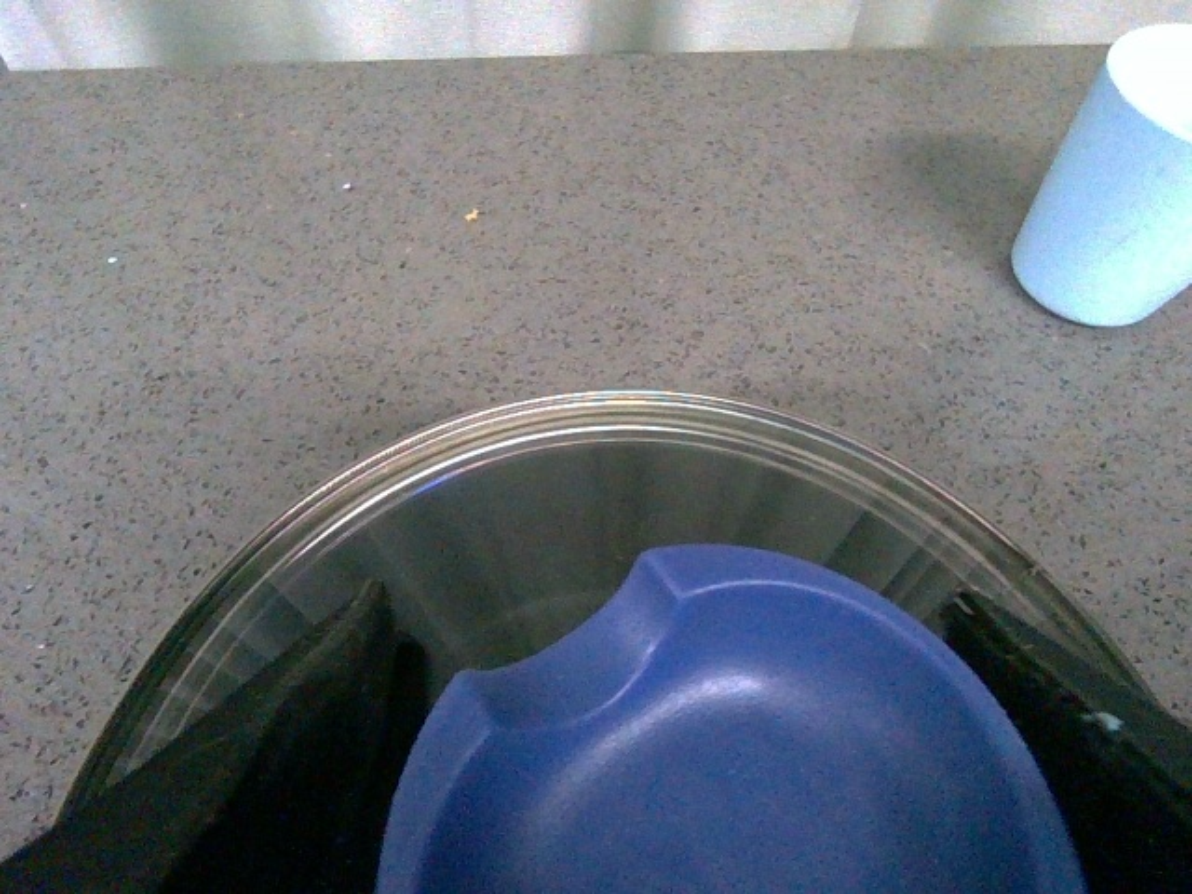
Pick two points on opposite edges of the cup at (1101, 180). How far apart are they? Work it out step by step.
Physical size: about 9.1 cm
Edges: (1101, 67), (1101, 326)
Apparent size = 326 - 67 = 259 px
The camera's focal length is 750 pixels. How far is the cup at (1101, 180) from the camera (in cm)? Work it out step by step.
Depth = focal length * physical size / apparent size = 750 * 9.1 / 259 = 26.4 cm
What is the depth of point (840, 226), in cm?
31.3
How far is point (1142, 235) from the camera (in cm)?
24.6
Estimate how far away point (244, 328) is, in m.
0.27
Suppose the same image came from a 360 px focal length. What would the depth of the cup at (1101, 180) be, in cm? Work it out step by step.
Depth = focal length * physical size / apparent size = 360 * 9.1 / 259 = 12.6 cm
